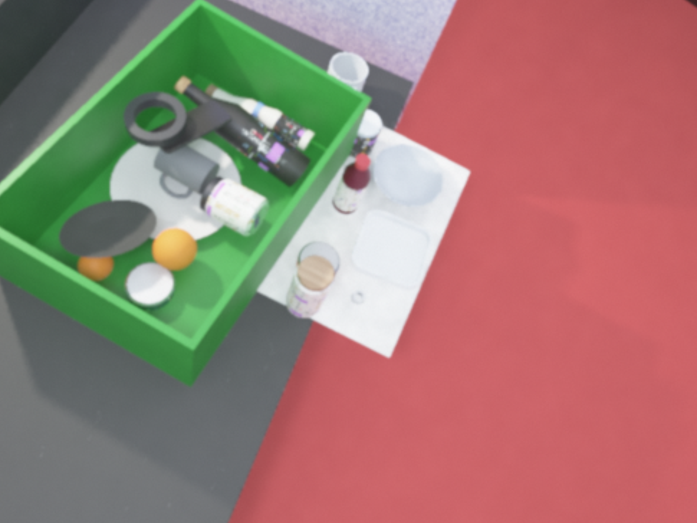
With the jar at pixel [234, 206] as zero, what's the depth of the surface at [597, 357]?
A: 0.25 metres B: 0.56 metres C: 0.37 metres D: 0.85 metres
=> D
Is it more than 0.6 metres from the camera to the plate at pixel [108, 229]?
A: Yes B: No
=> A
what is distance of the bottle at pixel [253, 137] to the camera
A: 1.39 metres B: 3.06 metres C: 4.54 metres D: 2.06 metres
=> A
